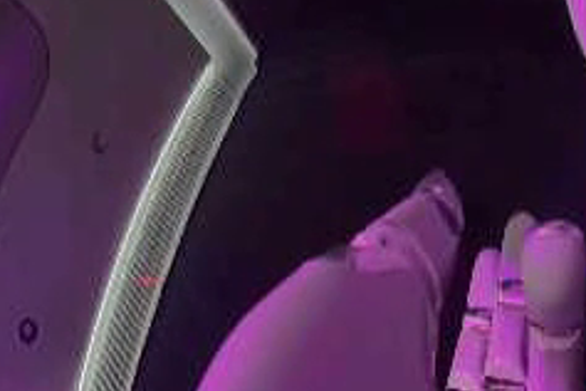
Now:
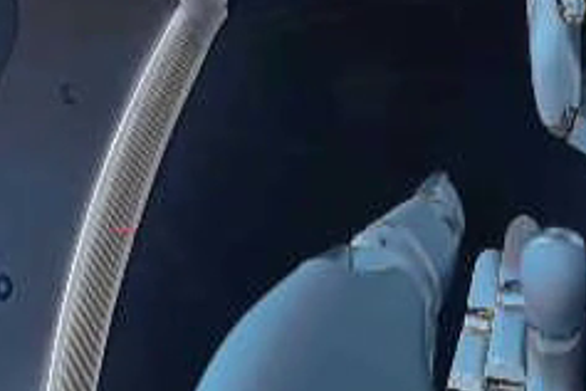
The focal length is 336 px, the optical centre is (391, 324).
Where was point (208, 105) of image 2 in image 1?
[238, 163]
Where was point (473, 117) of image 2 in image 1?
[510, 187]
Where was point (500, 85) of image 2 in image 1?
[537, 152]
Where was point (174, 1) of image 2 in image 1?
[204, 56]
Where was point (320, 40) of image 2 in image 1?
[350, 102]
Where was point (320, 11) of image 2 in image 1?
[349, 71]
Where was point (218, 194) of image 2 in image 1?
[247, 256]
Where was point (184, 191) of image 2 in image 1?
[212, 249]
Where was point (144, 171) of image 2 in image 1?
[173, 225]
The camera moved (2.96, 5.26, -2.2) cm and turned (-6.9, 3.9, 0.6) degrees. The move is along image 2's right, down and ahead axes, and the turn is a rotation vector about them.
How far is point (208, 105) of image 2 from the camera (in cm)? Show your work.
Match in image 1: (238, 163)
Lens distortion: too large to triangulate
Estimated depth ~ 124.5 cm
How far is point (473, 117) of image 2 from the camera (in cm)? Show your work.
Match in image 1: (510, 187)
Lens distortion: too large to triangulate
Estimated depth ~ 76.2 cm
